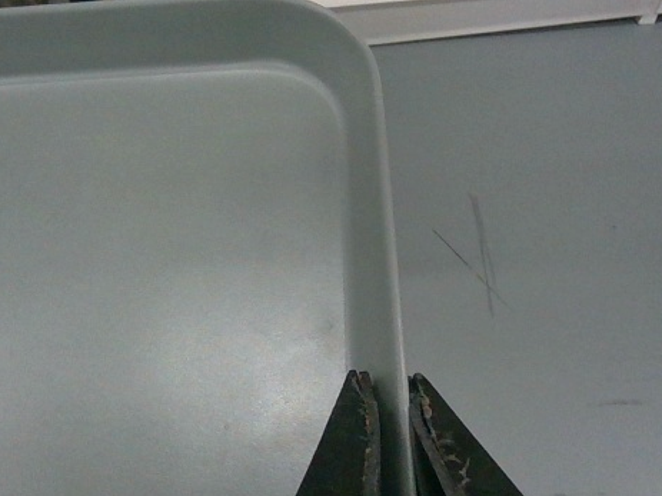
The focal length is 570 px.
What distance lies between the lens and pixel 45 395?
109 mm

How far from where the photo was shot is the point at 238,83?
0.142 m

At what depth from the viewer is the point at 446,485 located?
7.1 cm

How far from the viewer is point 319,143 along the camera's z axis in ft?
0.429

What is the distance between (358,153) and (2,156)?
0.282ft

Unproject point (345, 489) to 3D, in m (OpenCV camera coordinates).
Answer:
(0.002, 0.030, 0.070)

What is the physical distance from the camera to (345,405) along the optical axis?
0.086 meters

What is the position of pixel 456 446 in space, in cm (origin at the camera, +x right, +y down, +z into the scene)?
(1.7, 2.7, 7.7)

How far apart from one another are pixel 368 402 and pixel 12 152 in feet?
0.351

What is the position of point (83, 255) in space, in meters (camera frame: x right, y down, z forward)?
(-0.054, 0.002, 0.124)

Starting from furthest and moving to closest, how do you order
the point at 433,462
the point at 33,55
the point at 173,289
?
the point at 33,55 → the point at 173,289 → the point at 433,462

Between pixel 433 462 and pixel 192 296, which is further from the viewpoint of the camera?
pixel 192 296

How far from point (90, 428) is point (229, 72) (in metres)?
0.089

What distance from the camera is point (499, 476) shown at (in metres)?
0.071

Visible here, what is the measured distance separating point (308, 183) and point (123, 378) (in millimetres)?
55

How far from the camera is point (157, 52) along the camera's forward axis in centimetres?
14.1

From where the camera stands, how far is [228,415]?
10.4 centimetres

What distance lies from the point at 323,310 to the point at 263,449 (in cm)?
2.7

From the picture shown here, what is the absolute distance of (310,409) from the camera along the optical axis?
0.323 feet

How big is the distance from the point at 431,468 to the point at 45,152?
11.5 cm

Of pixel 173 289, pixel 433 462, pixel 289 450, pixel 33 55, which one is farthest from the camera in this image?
pixel 33 55

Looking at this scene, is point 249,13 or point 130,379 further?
point 249,13
